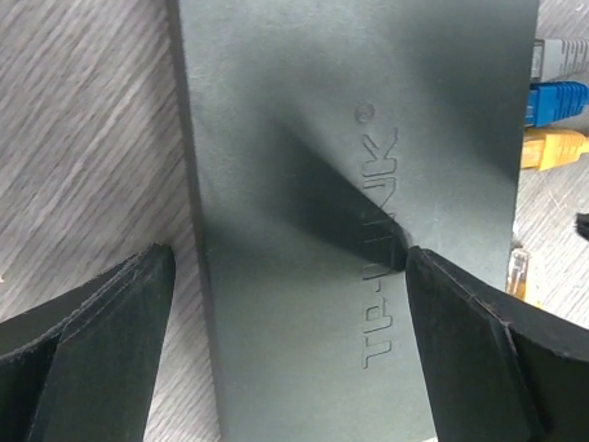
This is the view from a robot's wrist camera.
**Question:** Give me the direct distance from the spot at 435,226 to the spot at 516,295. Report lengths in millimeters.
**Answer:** Around 81 mm, point to point.

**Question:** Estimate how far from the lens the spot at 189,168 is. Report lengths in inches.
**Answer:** About 5.3 in from the camera.

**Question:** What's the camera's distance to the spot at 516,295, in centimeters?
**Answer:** 21.1 cm.

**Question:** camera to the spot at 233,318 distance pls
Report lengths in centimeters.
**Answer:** Roughly 14.2 cm from the viewpoint.

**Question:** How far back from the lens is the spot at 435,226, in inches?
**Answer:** That's 6.0 in.

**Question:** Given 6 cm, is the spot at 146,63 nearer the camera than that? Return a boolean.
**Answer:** False

